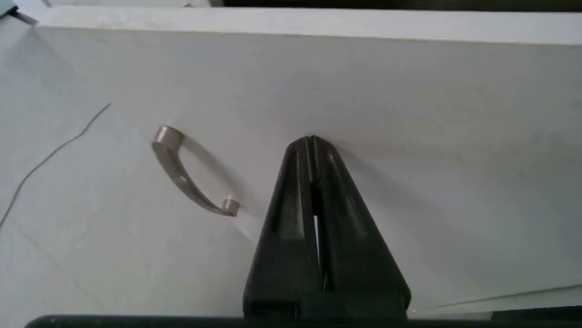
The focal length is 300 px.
true distance the surface at (188, 208) to the surface at (228, 230) (inches): 6
viewer distance to the surface at (228, 230) (inches): 36
camera depth of the surface at (184, 202) (inches): 38
depth of the surface at (193, 210) (inches): 38
